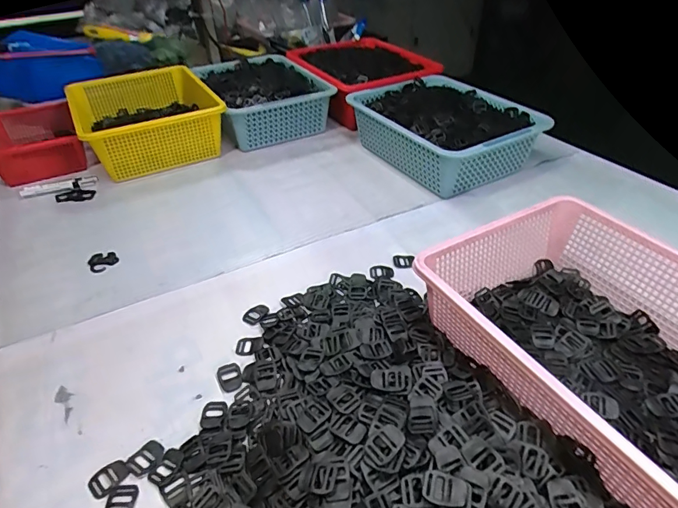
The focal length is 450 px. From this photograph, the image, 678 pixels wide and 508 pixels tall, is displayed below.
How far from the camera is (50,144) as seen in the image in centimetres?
96.1

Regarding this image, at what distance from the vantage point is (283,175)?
40.65 inches

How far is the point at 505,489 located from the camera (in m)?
0.404

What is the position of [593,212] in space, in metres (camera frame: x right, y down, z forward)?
(0.384, -0.062, 0.672)

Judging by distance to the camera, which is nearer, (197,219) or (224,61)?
(197,219)

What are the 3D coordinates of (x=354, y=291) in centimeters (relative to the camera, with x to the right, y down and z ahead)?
(2.4, 5.9, 69.4)

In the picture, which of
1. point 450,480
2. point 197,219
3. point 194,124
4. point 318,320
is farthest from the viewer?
point 194,124

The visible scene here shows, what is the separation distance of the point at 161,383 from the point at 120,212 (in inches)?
17.67

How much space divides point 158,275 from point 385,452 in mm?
472

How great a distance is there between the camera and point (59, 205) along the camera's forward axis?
943 millimetres

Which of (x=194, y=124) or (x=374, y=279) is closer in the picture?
(x=374, y=279)

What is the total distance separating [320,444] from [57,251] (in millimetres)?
659

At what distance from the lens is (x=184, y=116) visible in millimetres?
1004

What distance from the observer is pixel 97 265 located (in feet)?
2.520

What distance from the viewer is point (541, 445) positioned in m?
0.437

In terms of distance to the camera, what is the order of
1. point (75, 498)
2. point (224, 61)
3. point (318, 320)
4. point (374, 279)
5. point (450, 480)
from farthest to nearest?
point (224, 61) > point (374, 279) > point (318, 320) > point (75, 498) > point (450, 480)

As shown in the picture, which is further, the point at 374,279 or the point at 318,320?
the point at 374,279

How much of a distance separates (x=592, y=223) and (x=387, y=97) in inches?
24.59

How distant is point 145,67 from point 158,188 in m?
0.635

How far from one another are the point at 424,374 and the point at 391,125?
0.680 metres

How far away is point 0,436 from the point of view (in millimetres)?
534

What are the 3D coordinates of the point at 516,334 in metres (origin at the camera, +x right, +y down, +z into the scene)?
(0.239, 0.107, 0.598)

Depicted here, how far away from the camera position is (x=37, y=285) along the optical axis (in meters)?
0.699
